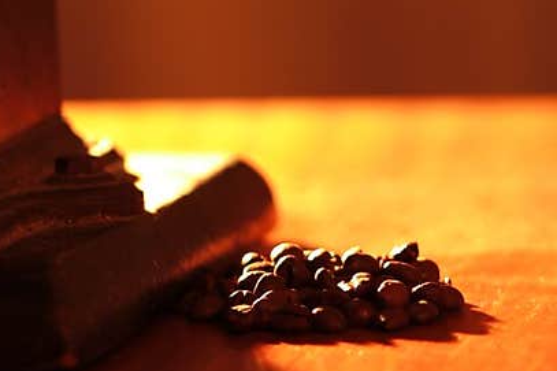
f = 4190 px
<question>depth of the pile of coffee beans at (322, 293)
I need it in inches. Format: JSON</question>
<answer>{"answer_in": 39.3}</answer>
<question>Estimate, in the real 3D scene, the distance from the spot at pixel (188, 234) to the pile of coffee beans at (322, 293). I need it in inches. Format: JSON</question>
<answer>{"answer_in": 1.9}</answer>
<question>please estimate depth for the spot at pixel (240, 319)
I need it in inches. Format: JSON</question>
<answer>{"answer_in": 38.9}</answer>
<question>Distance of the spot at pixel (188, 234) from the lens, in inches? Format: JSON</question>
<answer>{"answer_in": 40.8}</answer>
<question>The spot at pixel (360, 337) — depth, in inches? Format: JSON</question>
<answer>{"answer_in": 38.7}</answer>
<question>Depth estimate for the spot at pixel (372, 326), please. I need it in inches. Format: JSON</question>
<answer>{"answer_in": 39.0}</answer>
